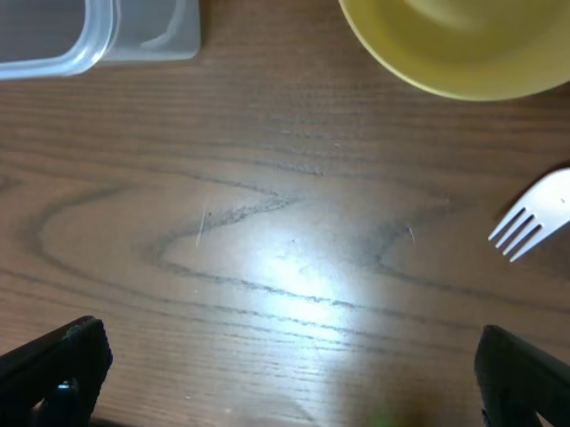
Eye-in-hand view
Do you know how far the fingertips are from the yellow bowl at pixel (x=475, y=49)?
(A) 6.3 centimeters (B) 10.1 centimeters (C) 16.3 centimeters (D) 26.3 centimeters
C
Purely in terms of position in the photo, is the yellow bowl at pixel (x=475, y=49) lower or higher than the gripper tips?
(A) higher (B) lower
A
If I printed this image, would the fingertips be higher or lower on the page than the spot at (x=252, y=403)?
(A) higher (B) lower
A
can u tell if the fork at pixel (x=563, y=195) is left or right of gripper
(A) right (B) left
A
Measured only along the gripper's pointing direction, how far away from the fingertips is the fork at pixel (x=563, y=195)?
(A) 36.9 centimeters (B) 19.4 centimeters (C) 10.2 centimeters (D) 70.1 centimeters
C
